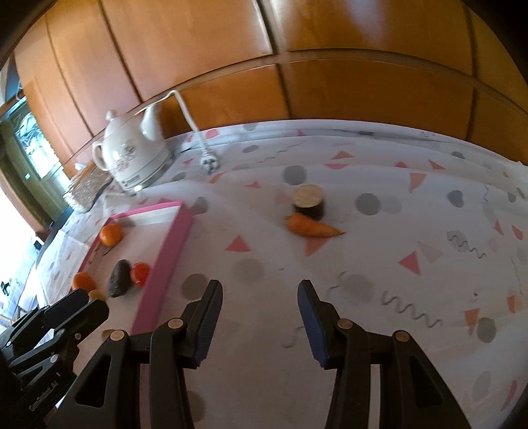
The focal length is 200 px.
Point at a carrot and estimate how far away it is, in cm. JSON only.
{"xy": [299, 224], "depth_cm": 20.2}
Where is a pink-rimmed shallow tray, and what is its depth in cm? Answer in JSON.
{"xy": [154, 231], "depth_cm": 26.9}
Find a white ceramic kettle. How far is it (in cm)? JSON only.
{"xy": [132, 151], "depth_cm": 33.3}
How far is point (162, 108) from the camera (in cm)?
40.8
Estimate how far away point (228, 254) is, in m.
0.213
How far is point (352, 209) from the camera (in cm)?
21.5
